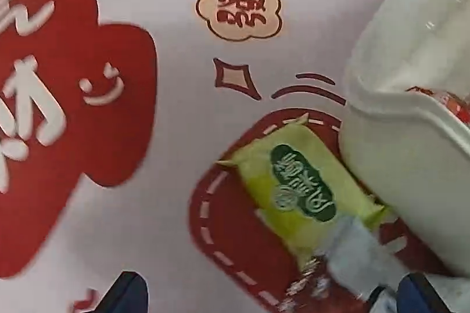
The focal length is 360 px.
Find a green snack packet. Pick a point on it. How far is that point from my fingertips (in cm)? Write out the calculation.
Where the fingertips would meet: pixel (267, 275), depth ~ 13.1 cm
Green snack packet: pixel (300, 188), depth ~ 14.8 cm
Ahead = object depth - fingertip depth = 14.8 - 13.1 = 1.7 cm
Right of the fingertips ~ 1.4 cm
Down from the fingertips ~ -3.2 cm
Distance = sqrt(ahead**2 + right**2 + down**2) = sqrt(1.7**2 + 1.4**2 + (-3.2)**2) = 3.9 cm
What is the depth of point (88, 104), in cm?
17.5
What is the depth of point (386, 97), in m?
0.098
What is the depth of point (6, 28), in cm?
19.3
